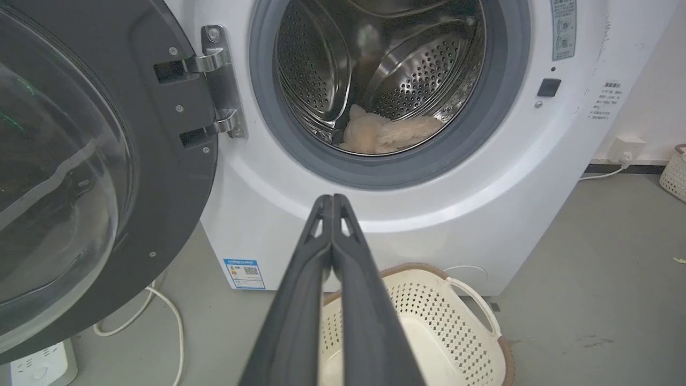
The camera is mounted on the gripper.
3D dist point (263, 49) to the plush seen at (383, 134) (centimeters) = 27.0
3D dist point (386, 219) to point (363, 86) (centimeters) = 41.3
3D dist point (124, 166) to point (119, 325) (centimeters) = 52.1
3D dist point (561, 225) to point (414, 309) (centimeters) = 59.2
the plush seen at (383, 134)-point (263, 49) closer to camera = point (263, 49)
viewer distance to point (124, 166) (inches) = 10.6
